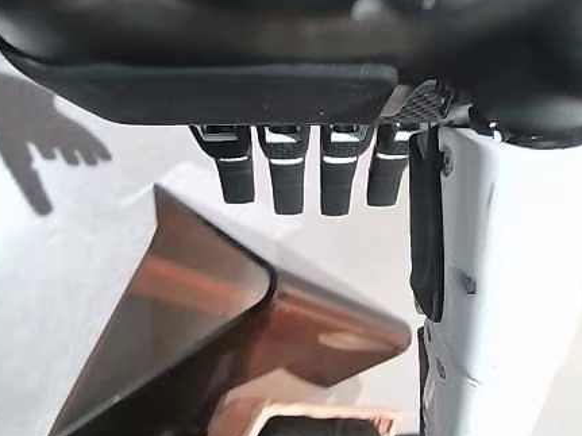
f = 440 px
(1) How much is the distance from pixel [227, 366] to pixel [207, 172]?
A: 68 cm
B: 36 cm
Solution: B: 36 cm
(2) Roughly how far is pixel [18, 223] from pixel [127, 257] in the actual scene?
A: 13 cm
B: 24 cm
Solution: A: 13 cm
(3) What is the true 3D distance from pixel [54, 431] to pixel [74, 371]?
A: 7 cm
B: 16 cm
C: 24 cm
D: 11 cm
Solution: A: 7 cm
(4) Check: pixel [74, 371] nearer than 24 cm to camera?
A: Yes
B: No
Solution: B: No
(5) At what distance from the camera does pixel [207, 172] appear?
A: 107 cm
B: 70 cm
C: 163 cm
Solution: B: 70 cm
(6) How far into the scene is pixel [64, 347], counting from the camera?
A: 28 cm
B: 54 cm
C: 7 cm
D: 14 cm
Solution: B: 54 cm
